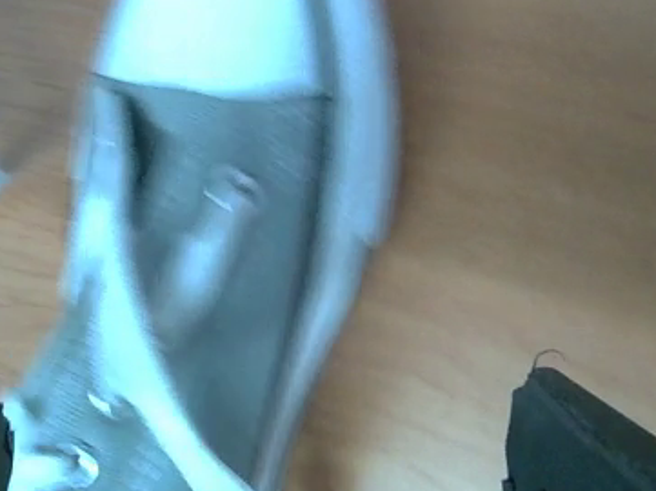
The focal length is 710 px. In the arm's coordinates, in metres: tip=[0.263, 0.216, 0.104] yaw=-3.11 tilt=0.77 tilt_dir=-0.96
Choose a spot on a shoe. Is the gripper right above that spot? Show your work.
Shoe: pixel (235, 168)
Where the gripper would land: (429, 348)
Error right in the image: about -0.028 m
Error up in the image: about 0.040 m
Image right, in the arm's axes = (cos(yaw), sin(yaw)) = (cos(-3.11), sin(-3.11)) = (-1.000, -0.032)
Image up, in the arm's axes = (-sin(yaw), cos(yaw)) = (0.032, -1.000)
Move = error right * image right + error up * image up = -0.028 * (-1.000, -0.032) + 0.040 * (0.032, -1.000) = (0.029, -0.039) m
Target = tip + move = (0.263, 0.216) + (0.029, -0.039) = (0.292, 0.177) m
Distance to move = sqrt(0.029^2 + (-0.039)^2) = 0.049 m
Lined up (within 0.02 m)? 0.049 >= 0.02, so no
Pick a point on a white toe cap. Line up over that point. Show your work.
White toe cap: pixel (211, 13)
Where the gripper would land: (429, 348)
Error right in the image: about -0.036 m
Error up in the image: about 0.076 m
Image right, in the arm's axes = (cos(yaw), sin(yaw)) = (cos(-3.11), sin(-3.11)) = (-1.000, -0.032)
Image up, in the arm's axes = (-sin(yaw), cos(yaw)) = (0.032, -1.000)
Move = error right * image right + error up * image up = -0.036 * (-1.000, -0.032) + 0.076 * (0.032, -1.000) = (0.038, -0.075) m
Target = tip + move = (0.263, 0.216) + (0.038, -0.075) = (0.301, 0.141) m
Distance to move = sqrt(0.038^2 + (-0.075)^2) = 0.084 m
Lined up already (within 0.02 m)? 0.084 >= 0.02, so no
